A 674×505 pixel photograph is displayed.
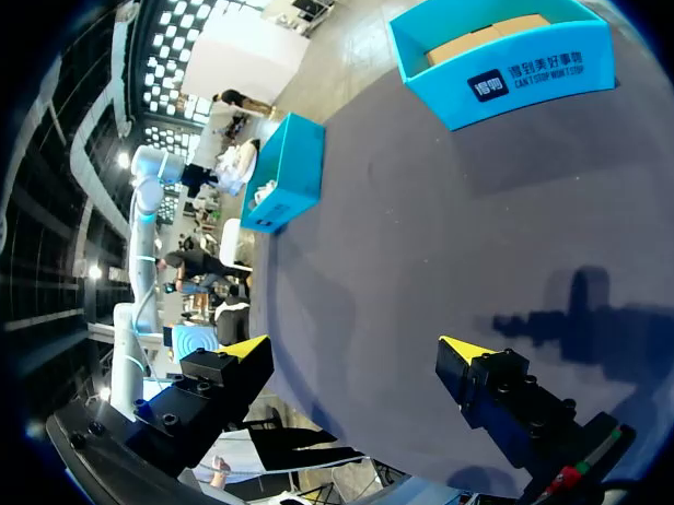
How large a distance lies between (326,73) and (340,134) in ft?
11.043

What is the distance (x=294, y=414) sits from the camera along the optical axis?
2.085 m

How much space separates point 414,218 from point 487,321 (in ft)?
0.709

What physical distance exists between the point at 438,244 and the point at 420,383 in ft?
0.764

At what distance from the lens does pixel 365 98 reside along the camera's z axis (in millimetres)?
564

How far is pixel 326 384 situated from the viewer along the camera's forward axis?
0.509 meters

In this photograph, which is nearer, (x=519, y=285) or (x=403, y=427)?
(x=519, y=285)

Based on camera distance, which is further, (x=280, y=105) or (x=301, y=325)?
(x=280, y=105)

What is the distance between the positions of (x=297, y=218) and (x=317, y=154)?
21.8 centimetres

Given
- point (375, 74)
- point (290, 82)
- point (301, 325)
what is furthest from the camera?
point (290, 82)

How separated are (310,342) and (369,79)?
8.422ft

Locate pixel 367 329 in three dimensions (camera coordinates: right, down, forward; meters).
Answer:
(0.058, 0.153, 0.434)

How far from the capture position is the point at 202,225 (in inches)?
260.47

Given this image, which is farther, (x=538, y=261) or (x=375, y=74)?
(x=375, y=74)

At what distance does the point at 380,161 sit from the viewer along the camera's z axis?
47.9 centimetres

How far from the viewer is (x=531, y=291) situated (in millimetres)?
213

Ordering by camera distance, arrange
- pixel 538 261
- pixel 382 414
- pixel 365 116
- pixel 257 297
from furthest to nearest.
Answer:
pixel 257 297
pixel 365 116
pixel 382 414
pixel 538 261

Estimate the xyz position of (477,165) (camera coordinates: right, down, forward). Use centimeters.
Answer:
(22.0, -14.1, 29.6)

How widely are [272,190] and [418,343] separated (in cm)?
50.4

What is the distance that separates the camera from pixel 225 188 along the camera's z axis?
28.55 inches

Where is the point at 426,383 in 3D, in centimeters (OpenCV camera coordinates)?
(14.2, 21.4, 31.0)

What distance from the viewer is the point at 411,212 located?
392mm

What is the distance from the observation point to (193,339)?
105.23 inches
